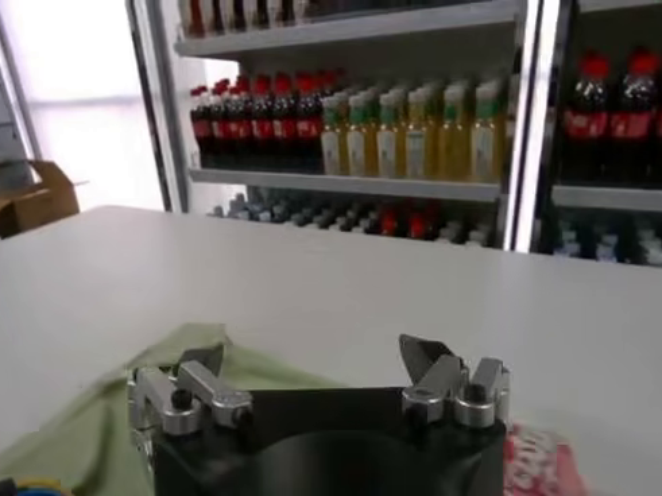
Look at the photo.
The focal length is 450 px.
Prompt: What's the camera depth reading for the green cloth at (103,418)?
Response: Around 0.299 metres.

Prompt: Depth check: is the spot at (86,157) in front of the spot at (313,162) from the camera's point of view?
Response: Nope.

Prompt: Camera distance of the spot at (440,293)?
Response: Around 0.434 metres.

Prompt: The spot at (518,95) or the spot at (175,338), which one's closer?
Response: The spot at (175,338).

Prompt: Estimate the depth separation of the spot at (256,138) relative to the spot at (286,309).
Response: Around 0.781 metres.

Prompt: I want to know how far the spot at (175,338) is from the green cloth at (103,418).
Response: Around 0.102 metres.

